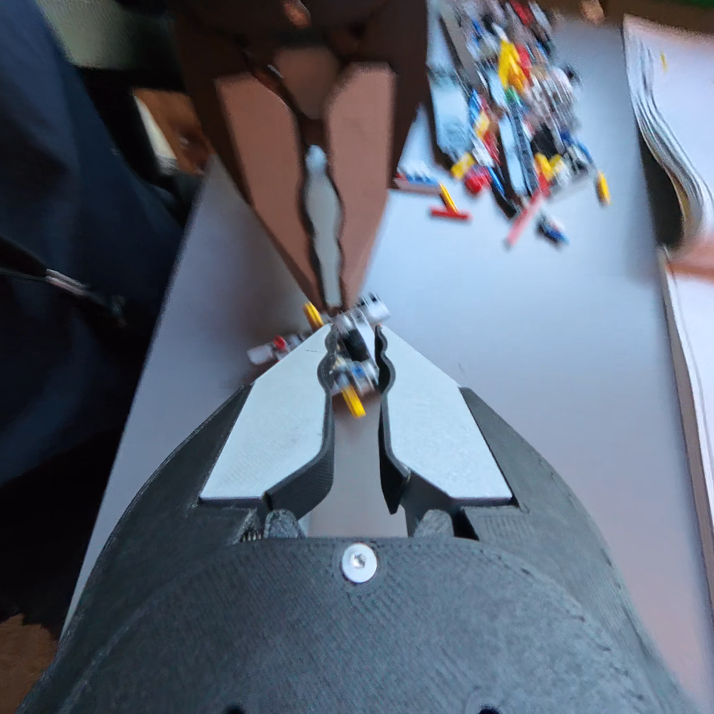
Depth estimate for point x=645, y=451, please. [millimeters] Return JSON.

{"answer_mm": 179}

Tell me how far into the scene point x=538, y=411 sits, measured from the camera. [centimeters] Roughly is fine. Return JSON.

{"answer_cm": 18}

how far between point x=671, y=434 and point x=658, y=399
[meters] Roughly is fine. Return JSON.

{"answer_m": 0.02}

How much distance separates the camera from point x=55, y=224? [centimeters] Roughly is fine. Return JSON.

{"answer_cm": 17}

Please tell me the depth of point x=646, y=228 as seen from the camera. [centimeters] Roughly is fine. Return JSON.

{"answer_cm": 22}

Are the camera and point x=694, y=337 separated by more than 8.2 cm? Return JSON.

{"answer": true}

